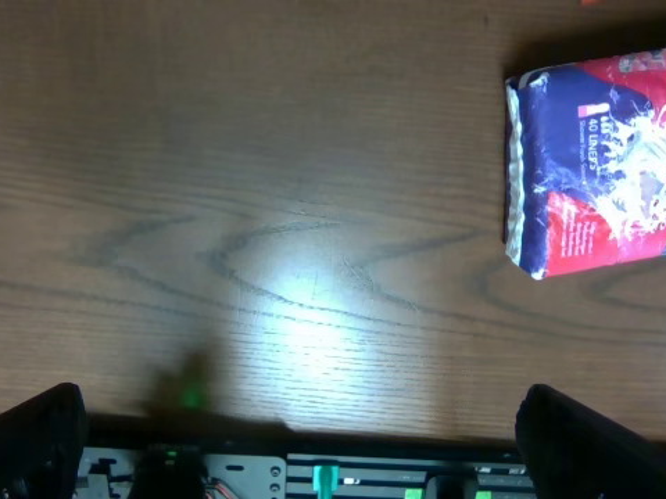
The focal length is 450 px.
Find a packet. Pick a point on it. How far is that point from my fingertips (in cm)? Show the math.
Where the fingertips would meet: pixel (293, 410), depth ≈ 9.5 cm
Packet: pixel (629, 160), depth ≈ 29.1 cm
Forward = object depth − fingertip depth = 29.1 − 9.5 = 19.6 cm
Right of the fingertips ≈ 21.7 cm
Down from the fingertips ≈ -9.3 cm
Distance = √(forward² + right² + down²) = √(19.6² + 21.7² + (-9.3)²) = 30.7 cm
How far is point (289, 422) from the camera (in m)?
0.405
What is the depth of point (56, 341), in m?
0.375
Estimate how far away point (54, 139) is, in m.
0.319
